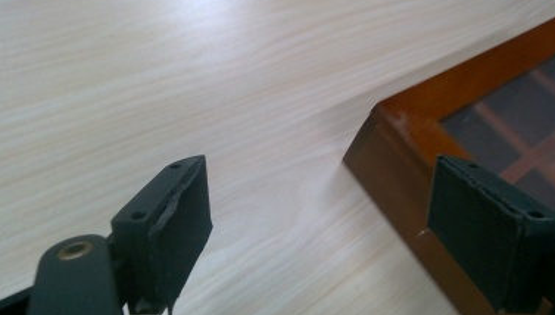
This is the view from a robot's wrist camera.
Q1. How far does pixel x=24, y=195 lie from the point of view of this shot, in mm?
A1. 179 millimeters.

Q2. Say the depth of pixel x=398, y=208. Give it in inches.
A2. 7.1 inches.

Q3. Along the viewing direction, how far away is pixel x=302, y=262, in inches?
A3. 7.0 inches.

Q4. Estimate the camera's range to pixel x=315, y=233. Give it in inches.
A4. 7.4 inches.

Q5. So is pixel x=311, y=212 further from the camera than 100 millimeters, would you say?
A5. Yes.

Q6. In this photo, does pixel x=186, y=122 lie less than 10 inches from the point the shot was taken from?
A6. Yes.

